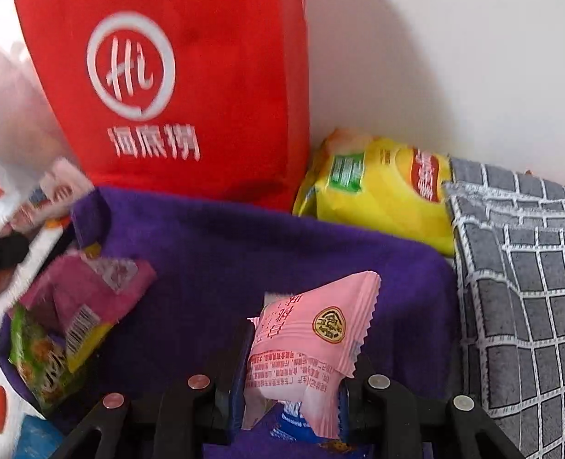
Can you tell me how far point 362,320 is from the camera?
0.280ft

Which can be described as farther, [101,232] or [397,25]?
[101,232]

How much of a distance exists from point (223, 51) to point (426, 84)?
20.3cm

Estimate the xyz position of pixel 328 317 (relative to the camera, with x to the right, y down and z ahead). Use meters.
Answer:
(0.014, 0.027, 0.085)

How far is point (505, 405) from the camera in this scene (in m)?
0.096

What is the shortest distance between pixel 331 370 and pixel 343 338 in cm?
1.1

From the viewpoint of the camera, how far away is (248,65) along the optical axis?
0.139m

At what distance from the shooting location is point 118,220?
255 millimetres

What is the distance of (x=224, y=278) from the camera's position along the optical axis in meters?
0.215

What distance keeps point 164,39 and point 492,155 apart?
0.338m

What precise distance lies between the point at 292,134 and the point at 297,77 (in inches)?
1.64

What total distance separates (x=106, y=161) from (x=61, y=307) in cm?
14.7

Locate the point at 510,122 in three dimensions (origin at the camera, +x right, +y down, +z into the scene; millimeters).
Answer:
(249, -127, 221)

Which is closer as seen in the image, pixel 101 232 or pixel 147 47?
pixel 147 47

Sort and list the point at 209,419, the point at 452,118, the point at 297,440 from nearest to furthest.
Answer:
the point at 209,419
the point at 297,440
the point at 452,118

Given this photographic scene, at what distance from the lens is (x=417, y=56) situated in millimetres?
211

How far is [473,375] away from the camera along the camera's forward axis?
12.7 cm

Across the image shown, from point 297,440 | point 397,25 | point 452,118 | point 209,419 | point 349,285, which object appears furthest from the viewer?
point 452,118

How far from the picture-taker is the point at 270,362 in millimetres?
80

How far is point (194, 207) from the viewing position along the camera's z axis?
0.229 meters

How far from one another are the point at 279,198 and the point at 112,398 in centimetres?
18.3

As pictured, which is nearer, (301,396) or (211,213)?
(301,396)

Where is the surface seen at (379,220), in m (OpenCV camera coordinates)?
(0.076, -0.008, 0.212)
